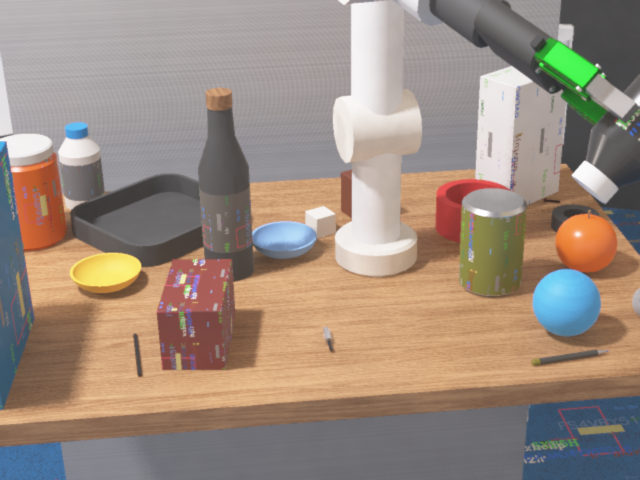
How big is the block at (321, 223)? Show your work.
Real span ≈ 3.8 cm
Endpoints: (317, 208), (325, 235)
Apparent span = √((325 - 317)² + (235 - 208)²) = 28 px
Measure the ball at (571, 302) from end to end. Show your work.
Real span ≈ 7.0 cm
Endpoints: (533, 302), (600, 302)
Apparent span = 600 - 533 = 67 px
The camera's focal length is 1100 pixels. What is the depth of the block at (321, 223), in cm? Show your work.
Depth = focal length · real span / apparent span = 1100 · 3.8 / 28 = 149.3 cm
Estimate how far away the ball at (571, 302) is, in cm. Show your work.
Depth = focal length · real span / apparent span = 1100 · 7.0 / 67 = 114.9 cm
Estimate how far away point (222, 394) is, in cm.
111.3
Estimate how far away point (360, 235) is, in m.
1.332
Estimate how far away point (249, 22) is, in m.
1.604
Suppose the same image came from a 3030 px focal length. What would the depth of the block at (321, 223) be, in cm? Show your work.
Depth = focal length · real span / apparent span = 3030 · 3.8 / 28 = 411.2 cm
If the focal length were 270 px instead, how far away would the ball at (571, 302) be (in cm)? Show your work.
Depth = focal length · real span / apparent span = 270 · 7.0 / 67 = 28.2 cm
